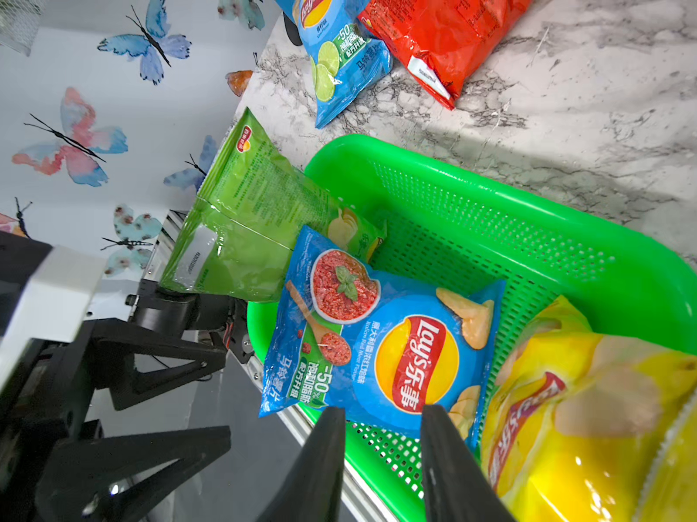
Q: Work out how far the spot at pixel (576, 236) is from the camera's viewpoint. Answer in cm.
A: 20.3 cm
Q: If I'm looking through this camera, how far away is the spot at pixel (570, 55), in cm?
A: 30.0 cm
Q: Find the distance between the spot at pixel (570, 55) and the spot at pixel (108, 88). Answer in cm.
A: 70.6 cm
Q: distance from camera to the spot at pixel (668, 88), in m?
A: 0.249 m
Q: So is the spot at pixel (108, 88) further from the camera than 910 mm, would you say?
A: no
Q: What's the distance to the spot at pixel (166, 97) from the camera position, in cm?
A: 60.3 cm
